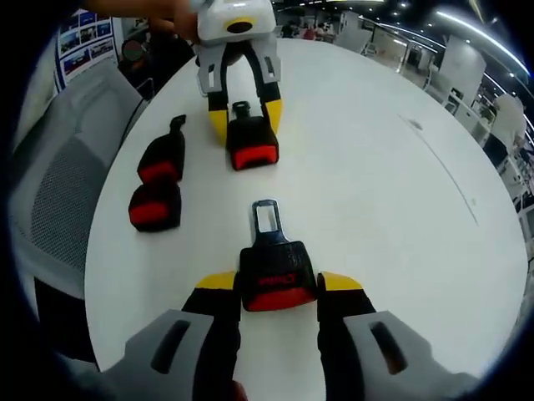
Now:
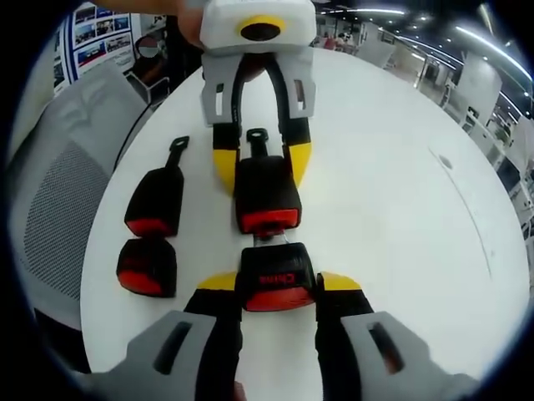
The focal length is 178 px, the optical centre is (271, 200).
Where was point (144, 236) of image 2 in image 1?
[154, 179]
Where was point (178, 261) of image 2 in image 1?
[182, 200]
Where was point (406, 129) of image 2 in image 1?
[377, 101]
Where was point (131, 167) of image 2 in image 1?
[135, 143]
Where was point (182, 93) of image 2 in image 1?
[174, 84]
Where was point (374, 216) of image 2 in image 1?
[345, 160]
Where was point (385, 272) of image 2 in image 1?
[360, 201]
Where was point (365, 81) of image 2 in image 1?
[341, 65]
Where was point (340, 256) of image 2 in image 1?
[317, 186]
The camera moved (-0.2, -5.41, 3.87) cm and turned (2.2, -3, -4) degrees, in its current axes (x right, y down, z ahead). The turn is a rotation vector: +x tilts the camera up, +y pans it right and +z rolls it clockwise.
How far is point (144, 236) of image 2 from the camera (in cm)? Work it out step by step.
In image 1: (154, 179)
Lens distortion: too large to triangulate
Estimated depth ≈ 12.5 cm
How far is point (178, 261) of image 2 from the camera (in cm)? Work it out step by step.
In image 1: (182, 200)
Lens distortion: too large to triangulate
Estimated depth ≈ 13.5 cm
